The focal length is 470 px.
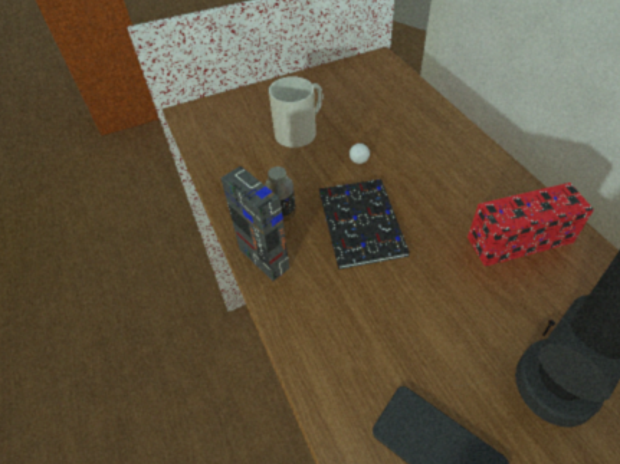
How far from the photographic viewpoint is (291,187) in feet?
2.610

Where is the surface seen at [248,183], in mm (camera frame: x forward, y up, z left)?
(661, 70, 87)

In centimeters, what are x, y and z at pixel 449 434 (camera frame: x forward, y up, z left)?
(60.4, -25.5, -17.7)

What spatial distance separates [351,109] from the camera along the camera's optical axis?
1.035 metres

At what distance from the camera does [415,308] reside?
723 mm

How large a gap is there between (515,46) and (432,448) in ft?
2.750

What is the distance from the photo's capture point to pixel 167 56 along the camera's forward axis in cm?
98.0

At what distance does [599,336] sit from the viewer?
477 millimetres

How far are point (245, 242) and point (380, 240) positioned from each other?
22.6cm

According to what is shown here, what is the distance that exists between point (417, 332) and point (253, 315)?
0.248 metres

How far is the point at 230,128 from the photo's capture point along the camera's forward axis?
101.0 centimetres

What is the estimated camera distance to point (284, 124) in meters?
0.921

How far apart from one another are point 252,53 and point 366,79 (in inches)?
10.91

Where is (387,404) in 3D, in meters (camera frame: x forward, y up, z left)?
(0.633, -0.226, -0.103)

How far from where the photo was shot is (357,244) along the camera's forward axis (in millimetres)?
792

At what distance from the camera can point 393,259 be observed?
30.71 inches
